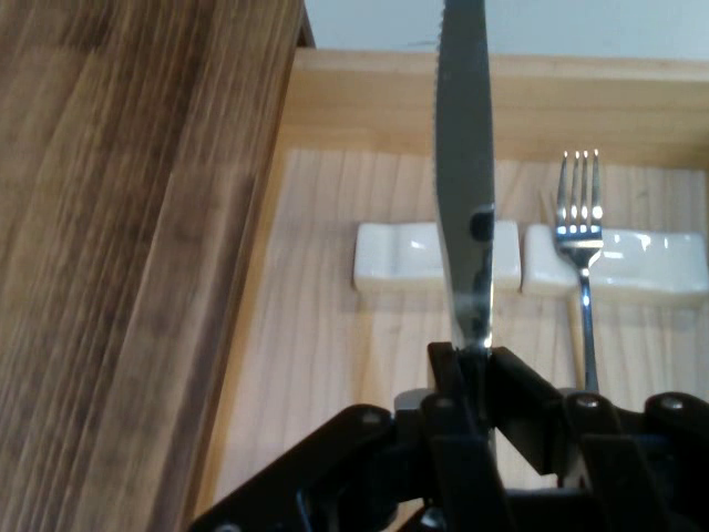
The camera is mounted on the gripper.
Can you tell how far the surface at column 31, row 103 is from the camera? Roughly is fine.
Answer: Measured from the camera, the surface at column 31, row 103 is 16 inches away.
Point to a knife.
Answer: column 466, row 178
Does this frame include the fork?
Answer: yes
Compute the depth of the surface at column 469, row 481 in camera coordinates. Roughly is fine.
Answer: The estimated depth of the surface at column 469, row 481 from the camera is 4 inches.
